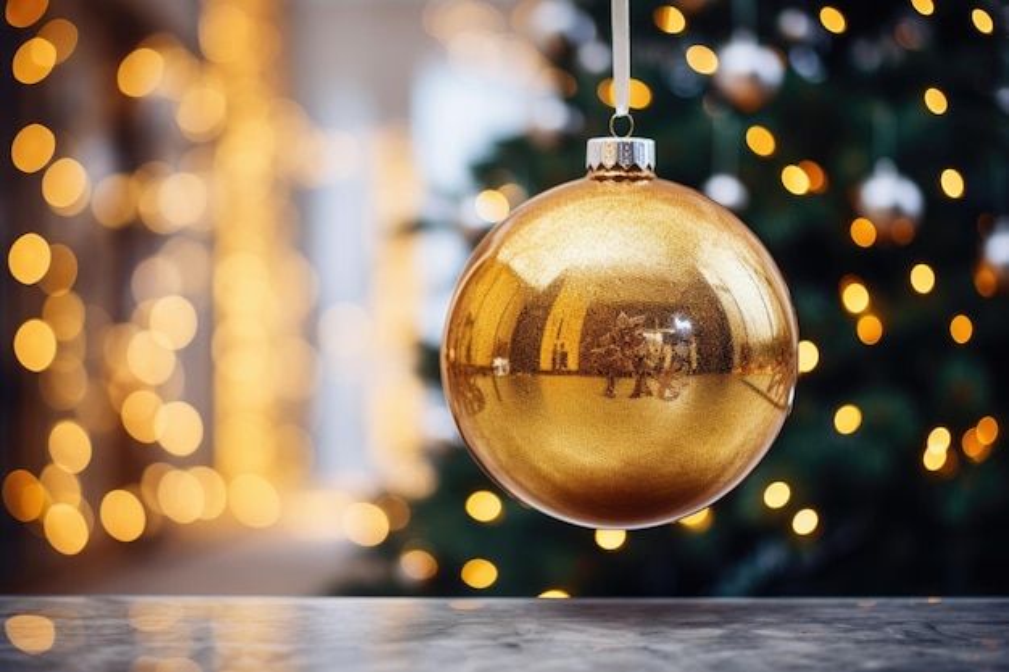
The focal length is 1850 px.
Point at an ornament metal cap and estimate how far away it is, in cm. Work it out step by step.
Position in the image: (619, 153)
Edge pixels: (585, 153), (653, 153)
Span in pixels = 653 − 585 = 68 px
True span ≈ 1.6 cm
Depth = focal length × true span / span in pixels = 1850 × 1.6 / 68 = 43.5 cm
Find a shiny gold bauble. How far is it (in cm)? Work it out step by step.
Position in the image: (619, 348)
Edge pixels: (597, 526), (642, 139)
Span in pixels = √((642 − 597)² + (526 − 139)²) = 390 px
True span ≈ 8.6 cm
Depth = focal length × true span / span in pixels = 1850 × 8.6 / 390 = 40.8 cm
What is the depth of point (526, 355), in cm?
40.6
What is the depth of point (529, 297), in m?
0.406
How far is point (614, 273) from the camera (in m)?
0.402
